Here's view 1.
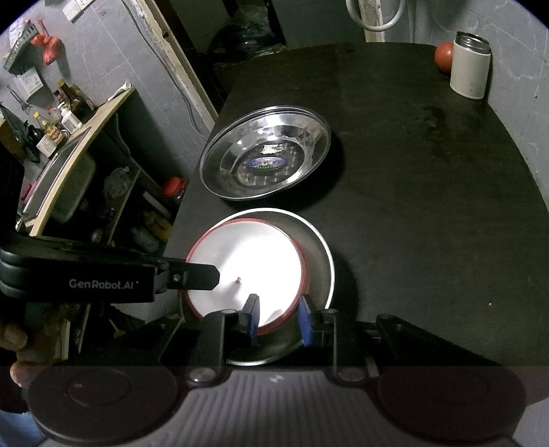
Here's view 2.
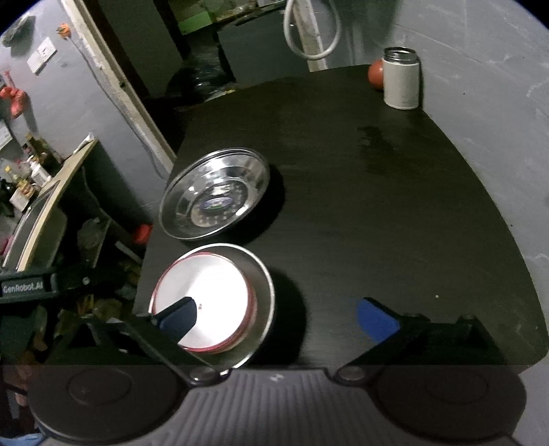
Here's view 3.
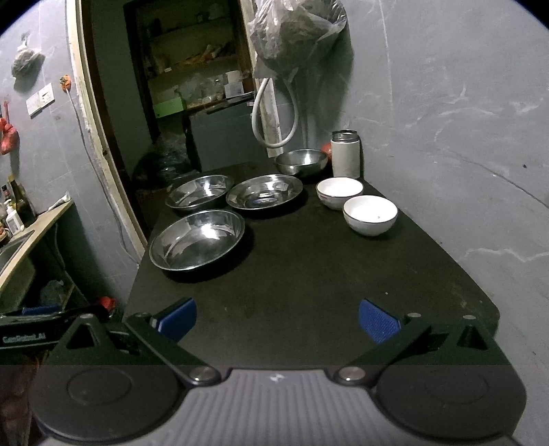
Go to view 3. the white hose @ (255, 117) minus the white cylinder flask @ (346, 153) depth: 26.7 cm
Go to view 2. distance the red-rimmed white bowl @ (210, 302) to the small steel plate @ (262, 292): 4.9 cm
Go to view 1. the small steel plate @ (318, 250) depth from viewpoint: 17.1 cm
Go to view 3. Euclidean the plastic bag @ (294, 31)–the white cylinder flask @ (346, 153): 29.5 cm
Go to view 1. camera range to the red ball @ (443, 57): 30.3 cm
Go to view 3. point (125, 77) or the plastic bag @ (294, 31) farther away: point (125, 77)
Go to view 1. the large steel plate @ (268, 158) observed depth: 31.1 cm
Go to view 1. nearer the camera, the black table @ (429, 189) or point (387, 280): point (387, 280)
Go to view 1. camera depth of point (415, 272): 19.5 cm
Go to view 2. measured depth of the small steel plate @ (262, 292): 20.4 cm
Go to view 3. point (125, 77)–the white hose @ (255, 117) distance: 160.7 cm
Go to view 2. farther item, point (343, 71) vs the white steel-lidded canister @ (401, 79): point (343, 71)
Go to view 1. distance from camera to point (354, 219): 24.1 cm
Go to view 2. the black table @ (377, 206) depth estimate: 27.5 cm
